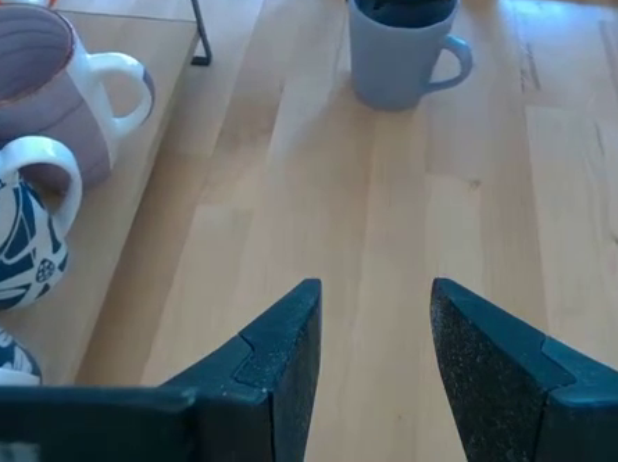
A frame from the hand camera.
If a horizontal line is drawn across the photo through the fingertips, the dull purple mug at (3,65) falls above it.
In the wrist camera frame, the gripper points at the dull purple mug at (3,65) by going up.
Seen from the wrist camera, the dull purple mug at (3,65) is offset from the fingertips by 22cm left.
